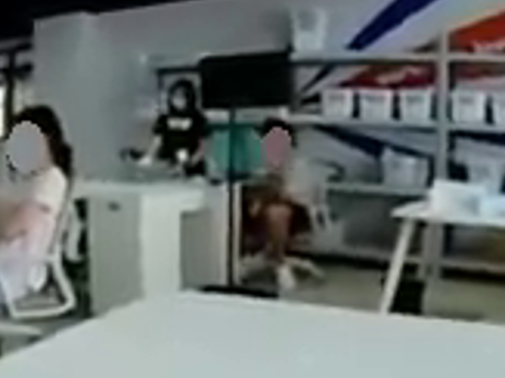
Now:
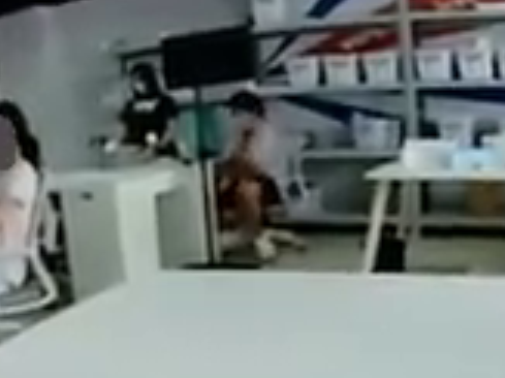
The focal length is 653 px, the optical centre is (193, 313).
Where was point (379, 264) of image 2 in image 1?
[396, 304]
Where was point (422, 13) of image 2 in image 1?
[461, 54]
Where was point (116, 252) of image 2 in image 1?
[136, 267]
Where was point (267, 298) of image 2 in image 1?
[289, 328]
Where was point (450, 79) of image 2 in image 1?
[483, 122]
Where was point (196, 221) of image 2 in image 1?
[219, 243]
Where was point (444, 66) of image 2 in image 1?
[478, 109]
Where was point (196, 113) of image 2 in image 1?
[230, 134]
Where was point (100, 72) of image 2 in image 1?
[136, 85]
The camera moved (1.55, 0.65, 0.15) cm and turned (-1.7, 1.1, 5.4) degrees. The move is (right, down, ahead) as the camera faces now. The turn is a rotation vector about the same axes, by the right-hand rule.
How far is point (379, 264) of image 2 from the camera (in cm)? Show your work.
Match in image 1: (396, 304)
Lens distortion: too large to triangulate
Estimated depth ≈ 413.9 cm
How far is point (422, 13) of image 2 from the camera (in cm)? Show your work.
Match in image 1: (461, 54)
Lens distortion: too large to triangulate
Estimated depth ≈ 439.0 cm
